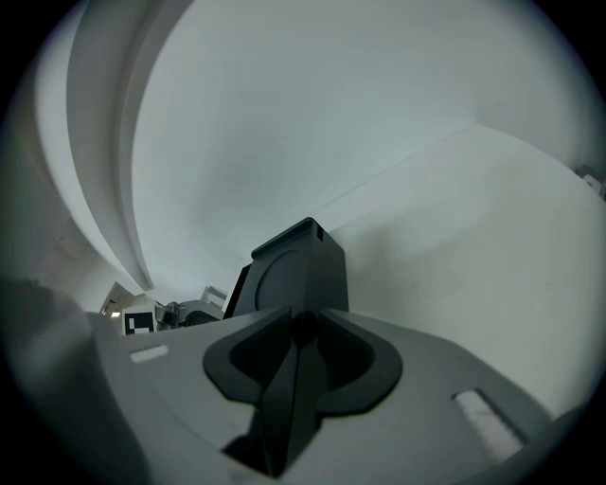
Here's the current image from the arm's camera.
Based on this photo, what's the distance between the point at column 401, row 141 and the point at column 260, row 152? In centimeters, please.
26.4cm.
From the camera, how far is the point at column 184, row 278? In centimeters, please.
80.2cm.
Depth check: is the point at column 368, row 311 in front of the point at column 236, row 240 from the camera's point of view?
Yes.
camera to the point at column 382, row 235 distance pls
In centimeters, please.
17.5cm.
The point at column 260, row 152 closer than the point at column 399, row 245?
No.
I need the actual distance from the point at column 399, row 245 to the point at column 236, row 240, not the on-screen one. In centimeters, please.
46.1cm.
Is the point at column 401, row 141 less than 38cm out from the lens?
Yes.
